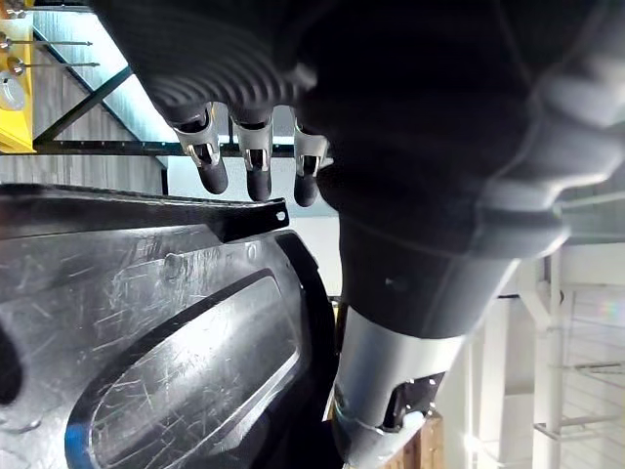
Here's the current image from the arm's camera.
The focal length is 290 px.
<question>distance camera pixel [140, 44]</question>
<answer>Depth: 6.5 centimeters.</answer>
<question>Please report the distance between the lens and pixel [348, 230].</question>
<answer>6.8 centimeters, roughly.</answer>
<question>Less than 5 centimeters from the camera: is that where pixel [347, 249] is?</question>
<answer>no</answer>
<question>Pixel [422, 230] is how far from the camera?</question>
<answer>I'd estimate 5.6 centimeters.</answer>
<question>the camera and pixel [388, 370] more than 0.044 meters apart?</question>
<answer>yes</answer>
